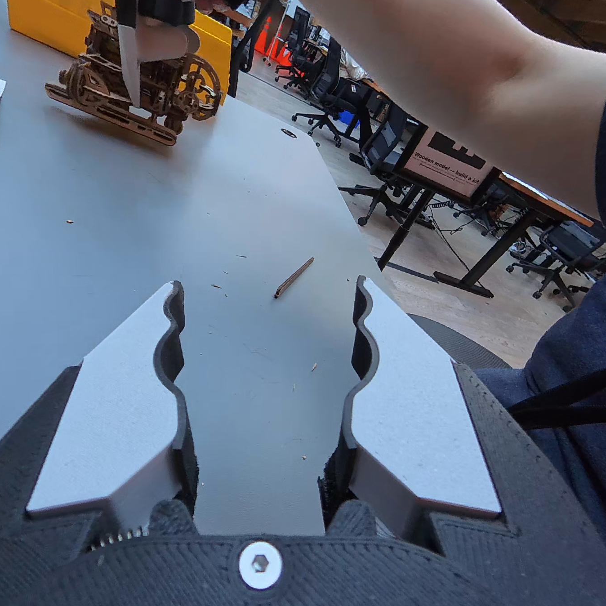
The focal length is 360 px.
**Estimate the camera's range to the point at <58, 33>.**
457 mm

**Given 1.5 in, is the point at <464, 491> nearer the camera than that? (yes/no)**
no

